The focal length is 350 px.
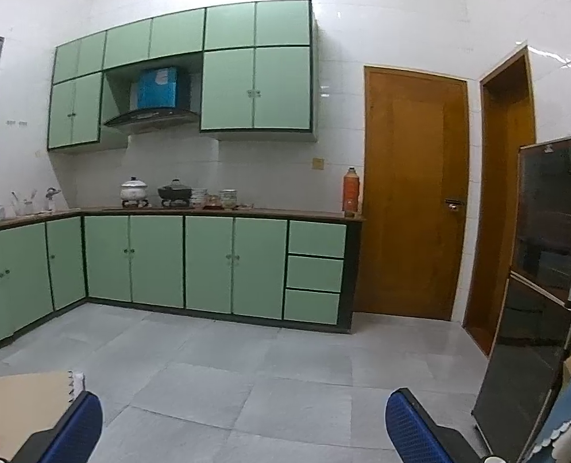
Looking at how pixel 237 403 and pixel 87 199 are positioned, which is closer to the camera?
pixel 237 403

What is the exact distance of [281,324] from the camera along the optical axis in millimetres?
2458

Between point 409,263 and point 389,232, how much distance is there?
30.9 cm

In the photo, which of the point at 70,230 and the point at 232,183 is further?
the point at 232,183

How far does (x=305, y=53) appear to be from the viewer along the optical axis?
2.342 m

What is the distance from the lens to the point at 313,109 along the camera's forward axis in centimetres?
241.2

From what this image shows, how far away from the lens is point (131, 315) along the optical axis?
2.455 meters

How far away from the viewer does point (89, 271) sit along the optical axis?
8.611 feet

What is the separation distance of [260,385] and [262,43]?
7.551 feet

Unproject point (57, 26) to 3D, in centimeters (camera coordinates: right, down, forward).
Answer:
(-213.8, -221.5, 256.0)

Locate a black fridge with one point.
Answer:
[554, 257]

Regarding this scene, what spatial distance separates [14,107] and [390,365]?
3.495 m

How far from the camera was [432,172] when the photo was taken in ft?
9.058

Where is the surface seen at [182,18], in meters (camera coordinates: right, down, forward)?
(-0.759, -1.789, 2.418)

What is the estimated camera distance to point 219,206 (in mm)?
2555

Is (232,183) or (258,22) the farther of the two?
(232,183)

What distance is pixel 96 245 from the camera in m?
2.589

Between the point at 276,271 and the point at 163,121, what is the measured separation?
60.02 inches
